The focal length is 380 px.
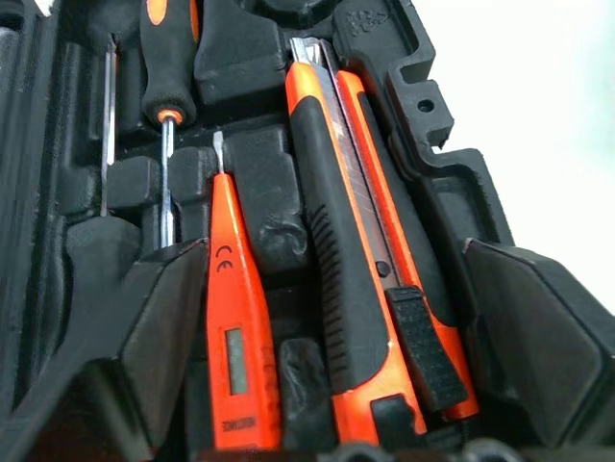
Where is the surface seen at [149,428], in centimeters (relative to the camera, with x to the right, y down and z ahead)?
(-2.8, 3.5, 6.7)

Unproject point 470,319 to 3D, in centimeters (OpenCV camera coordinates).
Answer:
(4.3, 2.3, 9.9)

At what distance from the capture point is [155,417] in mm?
69

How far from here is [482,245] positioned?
0.300ft

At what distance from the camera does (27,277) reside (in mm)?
112

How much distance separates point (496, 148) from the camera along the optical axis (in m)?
0.14

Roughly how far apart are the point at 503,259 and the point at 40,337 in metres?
0.12

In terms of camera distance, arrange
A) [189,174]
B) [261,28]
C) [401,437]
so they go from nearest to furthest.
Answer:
[401,437], [189,174], [261,28]

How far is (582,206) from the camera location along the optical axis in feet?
0.40

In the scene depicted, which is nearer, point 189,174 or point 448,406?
point 448,406

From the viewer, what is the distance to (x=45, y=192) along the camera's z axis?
12.6 cm

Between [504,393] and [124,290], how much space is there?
0.09 metres

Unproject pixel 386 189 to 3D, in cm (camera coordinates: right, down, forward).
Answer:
(2.4, -1.3, 11.5)

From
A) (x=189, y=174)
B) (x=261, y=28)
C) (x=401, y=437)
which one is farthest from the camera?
(x=261, y=28)

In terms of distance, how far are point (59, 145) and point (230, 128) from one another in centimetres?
6.1

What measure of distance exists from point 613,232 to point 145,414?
0.14 metres

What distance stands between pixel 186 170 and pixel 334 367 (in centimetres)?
7.7

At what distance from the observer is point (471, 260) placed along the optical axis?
98 millimetres

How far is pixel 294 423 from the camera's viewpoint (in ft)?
0.31

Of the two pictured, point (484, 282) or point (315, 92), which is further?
point (315, 92)

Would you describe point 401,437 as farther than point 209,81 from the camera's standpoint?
No

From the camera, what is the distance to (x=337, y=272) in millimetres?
99

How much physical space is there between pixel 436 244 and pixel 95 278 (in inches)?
3.96
